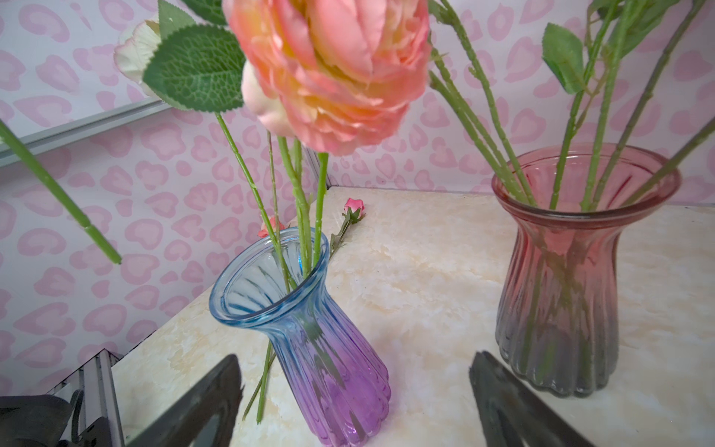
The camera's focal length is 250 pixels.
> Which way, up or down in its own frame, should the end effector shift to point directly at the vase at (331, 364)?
down
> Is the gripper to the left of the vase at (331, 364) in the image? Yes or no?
no
